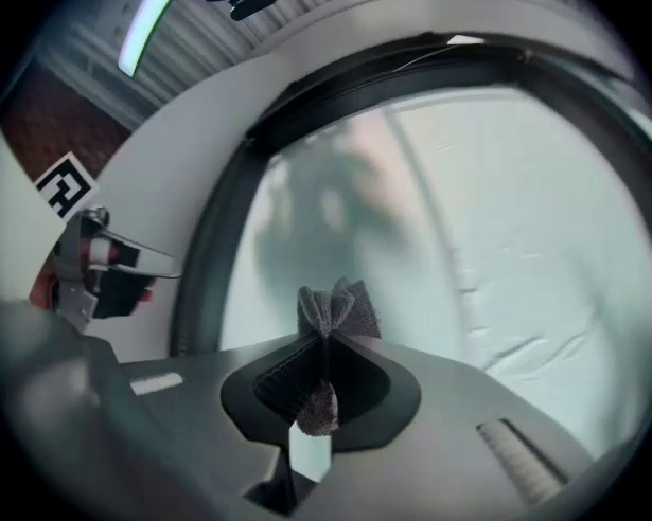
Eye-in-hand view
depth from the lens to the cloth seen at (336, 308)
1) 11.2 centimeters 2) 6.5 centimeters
1
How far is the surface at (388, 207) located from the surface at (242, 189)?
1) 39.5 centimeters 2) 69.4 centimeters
1
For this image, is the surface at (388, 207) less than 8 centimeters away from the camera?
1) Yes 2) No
2
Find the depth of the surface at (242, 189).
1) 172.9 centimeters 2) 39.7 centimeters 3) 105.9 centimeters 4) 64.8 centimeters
2
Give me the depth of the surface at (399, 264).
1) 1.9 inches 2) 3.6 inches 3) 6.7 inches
3
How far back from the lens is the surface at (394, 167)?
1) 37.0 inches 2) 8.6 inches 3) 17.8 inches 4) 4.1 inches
2
